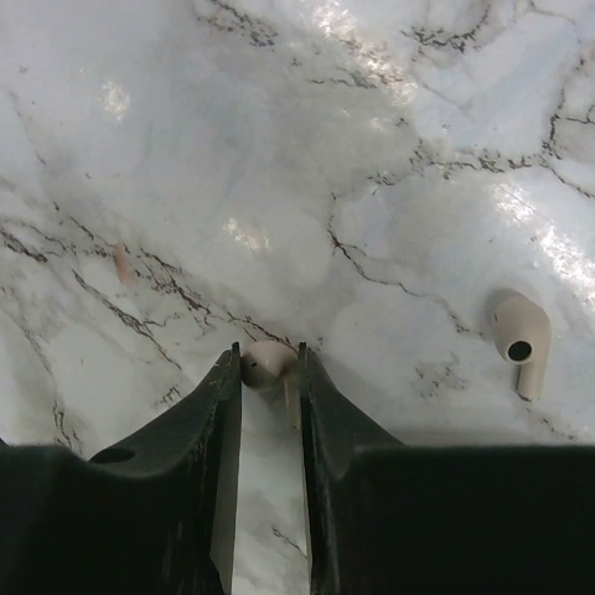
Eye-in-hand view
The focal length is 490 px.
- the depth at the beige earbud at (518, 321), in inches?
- Around 5.1 inches.
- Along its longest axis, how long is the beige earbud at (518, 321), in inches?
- Estimated 1.0 inches.
